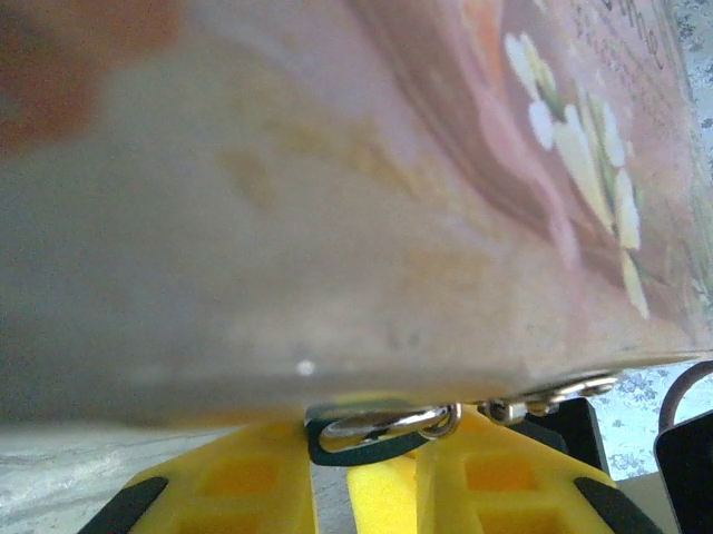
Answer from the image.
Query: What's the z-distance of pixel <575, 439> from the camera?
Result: 0.161 m.
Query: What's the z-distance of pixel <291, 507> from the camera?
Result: 0.066 m.
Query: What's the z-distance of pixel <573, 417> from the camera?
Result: 0.164 m.
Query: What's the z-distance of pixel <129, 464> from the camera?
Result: 0.148 m.
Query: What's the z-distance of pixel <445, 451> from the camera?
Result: 0.072 m.
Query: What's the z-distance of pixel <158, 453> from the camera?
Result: 0.156 m.
